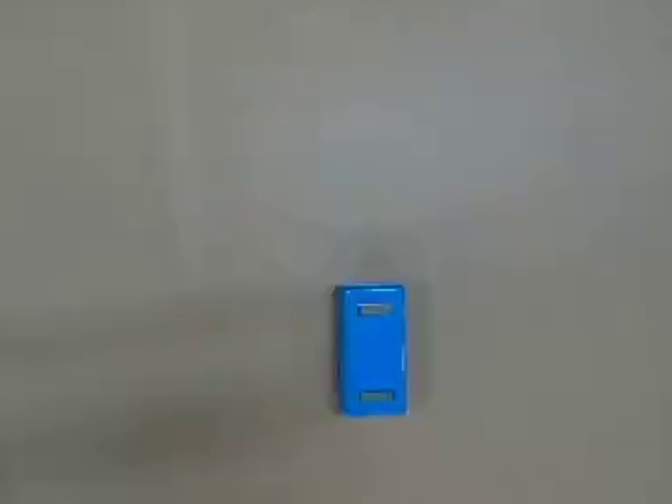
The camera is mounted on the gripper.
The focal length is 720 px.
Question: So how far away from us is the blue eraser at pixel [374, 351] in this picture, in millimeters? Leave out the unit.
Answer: 589

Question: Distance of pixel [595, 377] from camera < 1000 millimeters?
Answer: yes

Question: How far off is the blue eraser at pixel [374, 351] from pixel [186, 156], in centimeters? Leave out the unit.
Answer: 22.4

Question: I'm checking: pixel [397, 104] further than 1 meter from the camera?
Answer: no

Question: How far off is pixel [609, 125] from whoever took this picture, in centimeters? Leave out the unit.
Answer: 62.0

